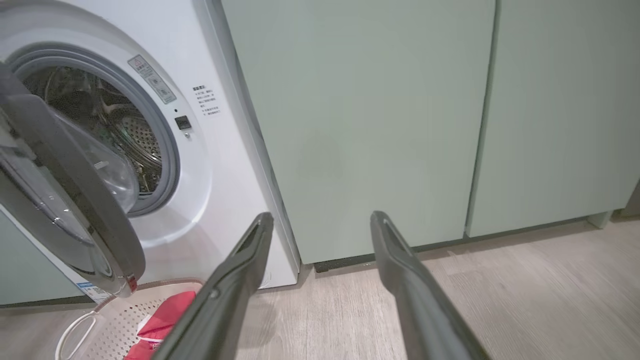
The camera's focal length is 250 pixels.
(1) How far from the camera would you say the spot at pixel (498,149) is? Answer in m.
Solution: 0.509 m
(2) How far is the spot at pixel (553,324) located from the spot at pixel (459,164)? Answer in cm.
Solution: 39.7 cm
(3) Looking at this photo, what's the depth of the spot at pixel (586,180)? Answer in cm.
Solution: 55.7 cm
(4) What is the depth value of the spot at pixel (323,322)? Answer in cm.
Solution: 60.9 cm
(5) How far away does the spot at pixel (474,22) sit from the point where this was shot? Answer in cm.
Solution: 38.5 cm
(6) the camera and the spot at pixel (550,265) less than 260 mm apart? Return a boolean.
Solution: False
